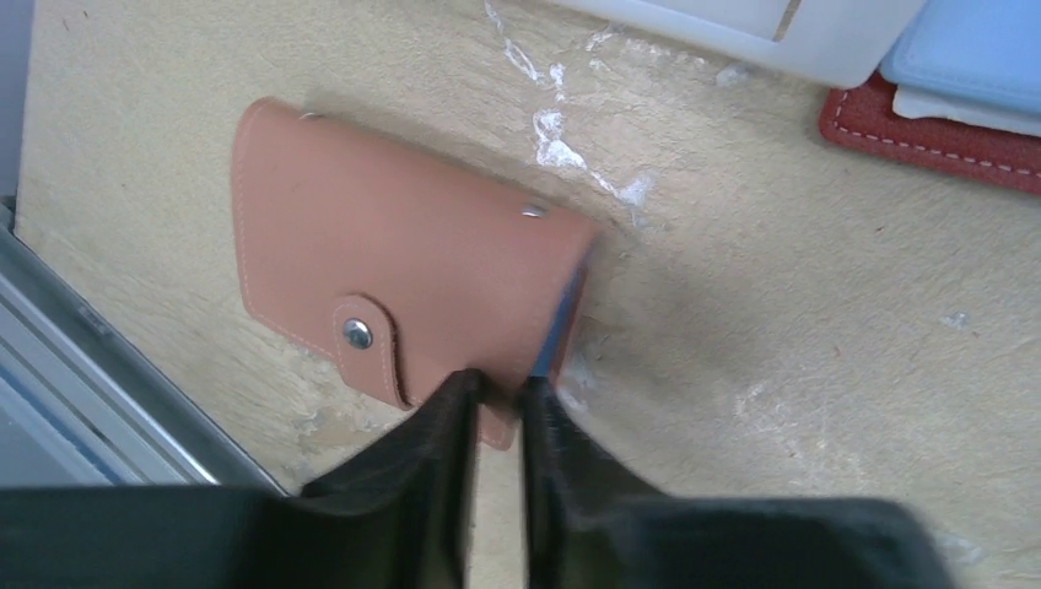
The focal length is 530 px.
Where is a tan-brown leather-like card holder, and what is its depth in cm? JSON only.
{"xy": [410, 263], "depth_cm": 13.3}
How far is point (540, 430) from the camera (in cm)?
9.8
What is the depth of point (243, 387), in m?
0.225
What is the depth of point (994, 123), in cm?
9.8
